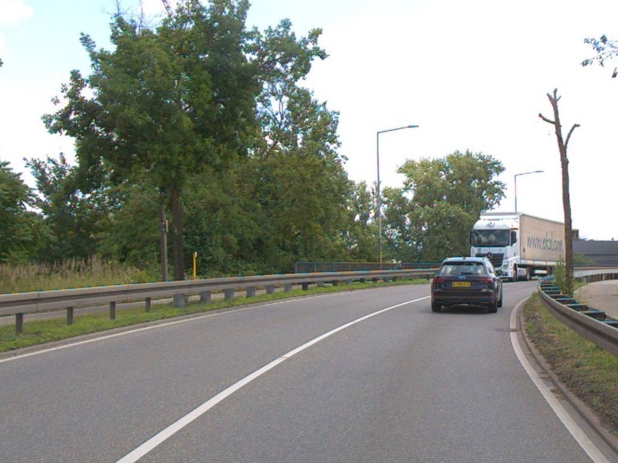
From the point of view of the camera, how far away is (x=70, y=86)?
24.2 meters

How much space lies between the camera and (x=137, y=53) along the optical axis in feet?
78.6

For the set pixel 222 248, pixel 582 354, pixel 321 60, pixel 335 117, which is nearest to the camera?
pixel 582 354

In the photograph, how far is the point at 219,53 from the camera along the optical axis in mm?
24889

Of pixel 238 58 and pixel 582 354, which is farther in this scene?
pixel 238 58

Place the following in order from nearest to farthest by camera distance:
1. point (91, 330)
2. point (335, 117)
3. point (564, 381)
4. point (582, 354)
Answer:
point (564, 381), point (582, 354), point (91, 330), point (335, 117)

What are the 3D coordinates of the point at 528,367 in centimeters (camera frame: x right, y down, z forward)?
(307, 182, 1295)

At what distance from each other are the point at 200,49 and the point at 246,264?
17.6m

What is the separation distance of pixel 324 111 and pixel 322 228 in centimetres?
636

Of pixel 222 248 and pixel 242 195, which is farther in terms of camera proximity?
pixel 242 195

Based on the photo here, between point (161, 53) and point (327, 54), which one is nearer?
point (161, 53)

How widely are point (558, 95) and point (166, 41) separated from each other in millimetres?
10222

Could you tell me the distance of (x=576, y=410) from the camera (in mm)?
9416

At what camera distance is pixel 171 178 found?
25.9 m

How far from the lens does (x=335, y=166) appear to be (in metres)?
47.6

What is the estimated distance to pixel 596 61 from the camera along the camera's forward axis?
1264cm

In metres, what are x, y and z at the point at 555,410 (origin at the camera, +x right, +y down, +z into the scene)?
(2.52, 1.75, 9.39)

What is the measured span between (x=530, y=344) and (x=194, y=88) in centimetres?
1217

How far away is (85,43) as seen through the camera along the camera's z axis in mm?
24942

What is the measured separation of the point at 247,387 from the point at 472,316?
1368 centimetres

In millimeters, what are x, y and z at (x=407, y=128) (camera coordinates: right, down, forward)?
(5795, -5790, 55270)

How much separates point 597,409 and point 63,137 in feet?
61.3

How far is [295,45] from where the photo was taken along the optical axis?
2645cm
